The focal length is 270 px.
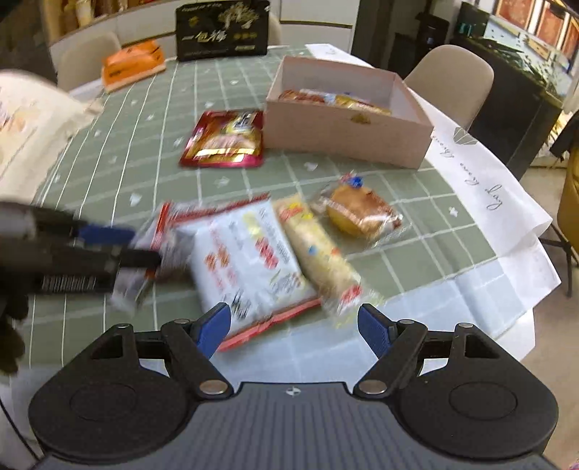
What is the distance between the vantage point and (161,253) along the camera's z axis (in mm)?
190

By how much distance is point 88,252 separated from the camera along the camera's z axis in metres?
0.12

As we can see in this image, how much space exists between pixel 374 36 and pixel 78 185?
323.8 centimetres

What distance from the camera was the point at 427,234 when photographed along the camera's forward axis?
9.86 inches

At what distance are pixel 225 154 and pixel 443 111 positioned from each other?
98.5cm

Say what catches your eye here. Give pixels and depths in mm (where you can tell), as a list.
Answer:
- green checked tablecloth (152, 152): 297 mm
- white packet (250, 260): 191 mm
- clear wrapper (362, 213)

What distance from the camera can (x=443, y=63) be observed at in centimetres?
81.0

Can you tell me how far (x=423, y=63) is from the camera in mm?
897

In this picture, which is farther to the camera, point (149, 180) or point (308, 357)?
point (149, 180)

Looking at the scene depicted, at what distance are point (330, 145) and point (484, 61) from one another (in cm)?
98.7

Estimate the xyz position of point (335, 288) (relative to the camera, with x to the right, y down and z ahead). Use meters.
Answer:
(0.030, 0.033, 0.190)

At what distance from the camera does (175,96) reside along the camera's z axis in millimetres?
395

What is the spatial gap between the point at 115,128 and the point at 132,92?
162mm

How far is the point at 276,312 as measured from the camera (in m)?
0.18

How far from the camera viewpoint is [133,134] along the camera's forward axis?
1.058ft

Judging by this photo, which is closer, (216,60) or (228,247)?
(228,247)

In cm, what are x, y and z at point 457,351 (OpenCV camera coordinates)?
(5.0, 3.3, 6.6)

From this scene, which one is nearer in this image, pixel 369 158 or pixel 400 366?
pixel 400 366
